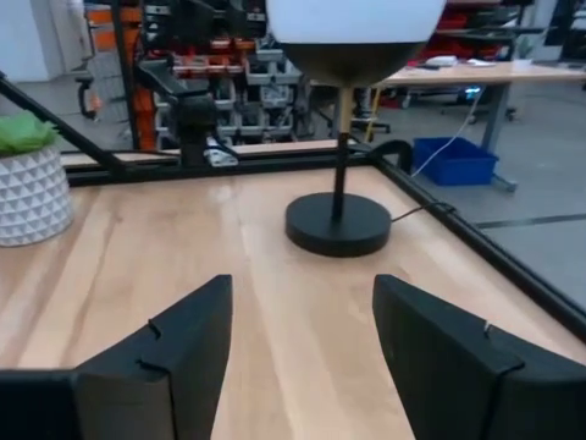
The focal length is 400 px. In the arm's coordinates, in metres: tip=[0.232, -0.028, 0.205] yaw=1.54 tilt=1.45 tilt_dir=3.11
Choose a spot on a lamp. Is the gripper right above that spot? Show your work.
Lamp: at (349, 42)
Spot straight below the gripper: below the picture
Error right in the picture ≈ 0.076 m
Error up in the picture ≈ 0.341 m
Picture right, in the arm's axes = (cos(yaw), sin(yaw)) = (cos(1.54), sin(1.54)) = (0.031, 1.000)
Picture up, in the arm's axes = (-sin(yaw), cos(yaw)) = (-1.000, 0.031)
Move = error right × picture right + error up × picture up = 0.076 × (0.031, 1.000) + 0.341 × (-1.000, 0.031) = (-0.339, 0.087) m
Goal = tip + move = (0.232, -0.028) + (-0.339, 0.087) = (-0.107, 0.059) m
Length of the move = √((-0.339)² + 0.087²) = 0.350 m
Lined up (within 0.02 m)? 0.350 ≥ 0.02, so no
